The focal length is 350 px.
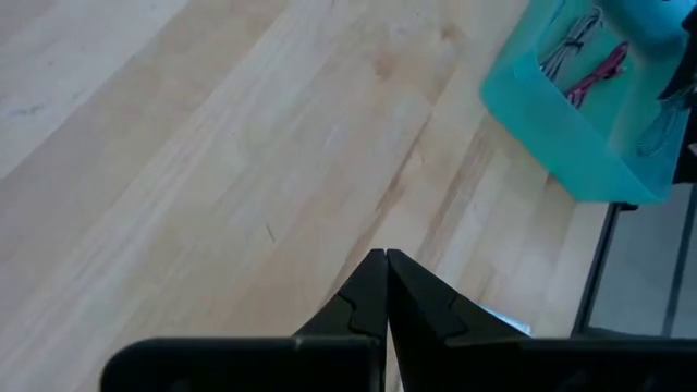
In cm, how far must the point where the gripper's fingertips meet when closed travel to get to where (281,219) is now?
14.1

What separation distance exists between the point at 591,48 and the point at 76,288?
52.4 cm

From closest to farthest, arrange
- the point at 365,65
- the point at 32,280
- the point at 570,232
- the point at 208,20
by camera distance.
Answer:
1. the point at 32,280
2. the point at 208,20
3. the point at 365,65
4. the point at 570,232

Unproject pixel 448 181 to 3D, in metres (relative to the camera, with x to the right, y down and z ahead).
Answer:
(0.082, -0.015, 0.300)

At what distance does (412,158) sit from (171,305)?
0.656 ft

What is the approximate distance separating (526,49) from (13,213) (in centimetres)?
35.5

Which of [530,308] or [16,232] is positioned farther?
[530,308]

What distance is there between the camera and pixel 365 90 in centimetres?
28.0

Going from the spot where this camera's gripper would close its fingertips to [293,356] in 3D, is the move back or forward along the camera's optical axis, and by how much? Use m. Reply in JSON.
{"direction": "back", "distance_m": 0.074}

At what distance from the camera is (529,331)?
12.26 inches

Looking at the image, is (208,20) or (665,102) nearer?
(208,20)

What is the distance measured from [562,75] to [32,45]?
1.442ft

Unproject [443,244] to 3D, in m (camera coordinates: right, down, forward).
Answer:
(0.076, 0.037, 0.288)

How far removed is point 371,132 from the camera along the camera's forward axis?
10.90 inches

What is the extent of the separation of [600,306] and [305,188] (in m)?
0.32

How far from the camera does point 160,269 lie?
20.6 cm

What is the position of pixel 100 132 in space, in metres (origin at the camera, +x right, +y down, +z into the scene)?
(-0.146, -0.039, 0.203)

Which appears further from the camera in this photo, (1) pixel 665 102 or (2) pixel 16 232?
(1) pixel 665 102

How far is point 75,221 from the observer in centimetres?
19.2

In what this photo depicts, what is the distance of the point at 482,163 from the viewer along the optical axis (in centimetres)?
31.9

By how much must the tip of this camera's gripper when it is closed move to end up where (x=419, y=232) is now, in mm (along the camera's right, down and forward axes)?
(44, 7, 171)

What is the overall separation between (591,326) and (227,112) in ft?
1.26

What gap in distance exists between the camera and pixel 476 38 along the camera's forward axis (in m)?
0.34

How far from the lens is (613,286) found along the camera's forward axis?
364 mm

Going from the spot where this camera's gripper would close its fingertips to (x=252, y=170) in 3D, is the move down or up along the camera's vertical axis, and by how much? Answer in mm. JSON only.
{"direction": "up", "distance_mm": 38}

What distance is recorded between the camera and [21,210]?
18.4cm

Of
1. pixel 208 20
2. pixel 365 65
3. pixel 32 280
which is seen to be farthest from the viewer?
pixel 365 65
